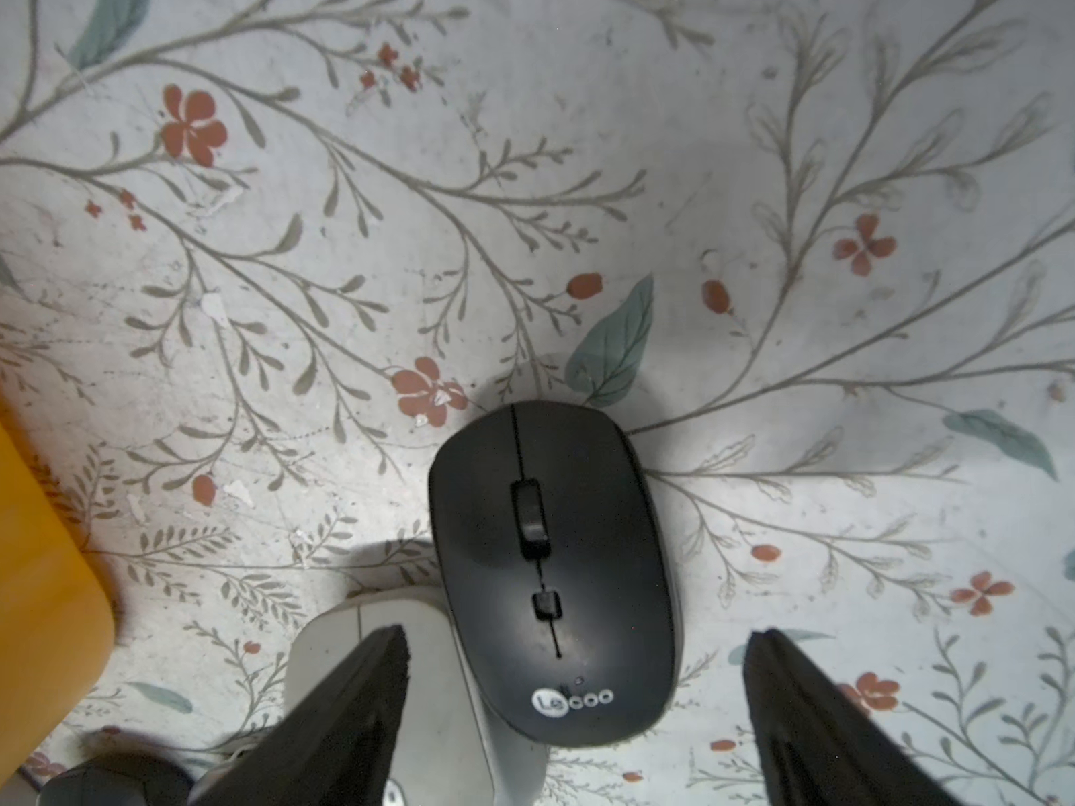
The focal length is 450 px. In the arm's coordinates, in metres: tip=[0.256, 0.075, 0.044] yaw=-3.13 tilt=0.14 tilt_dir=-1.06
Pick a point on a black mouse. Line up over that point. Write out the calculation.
Black mouse: pixel (556, 571)
Going straight down, the gripper lands at: (588, 591)
Gap right in the picture ≈ -0.008 m
Gap up in the picture ≈ 0.004 m
Picture right, in the arm's axes = (cos(yaw), sin(yaw)) = (cos(-3.13), sin(-3.13)) = (-1.000, -0.012)
Picture up, in the arm's axes = (-sin(yaw), cos(yaw)) = (0.012, -1.000)
Move = gap right * picture right + gap up * picture up = -0.008 * (-1.000, -0.012) + 0.004 * (0.012, -1.000) = (0.008, -0.004) m
Target = tip + move = (0.256, 0.075) + (0.008, -0.004) = (0.264, 0.071) m
Length of the move = sqrt(0.008^2 + (-0.004)^2) = 0.009 m
Already lined up (within 0.02 m)? 0.009 < 0.02, so yes
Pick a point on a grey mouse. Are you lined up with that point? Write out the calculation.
Grey mouse: pixel (437, 670)
Going straight down, the gripper lands at: (588, 591)
Gap right in the picture ≈ -0.045 m
Gap up in the picture ≈ -0.038 m
Picture right, in the arm's axes = (cos(yaw), sin(yaw)) = (cos(-3.13), sin(-3.13)) = (-1.000, -0.012)
Picture up, in the arm's axes = (-sin(yaw), cos(yaw)) = (0.012, -1.000)
Move = gap right * picture right + gap up * picture up = -0.045 * (-1.000, -0.012) + (-0.038) * (0.012, -1.000) = (0.045, 0.039) m
Target = tip + move = (0.256, 0.075) + (0.045, 0.039) = (0.301, 0.114) m
Length of the move = sqrt(0.045^2 + 0.039^2) = 0.060 m
Lined up (within 0.02 m)? 0.060 >= 0.02, so no
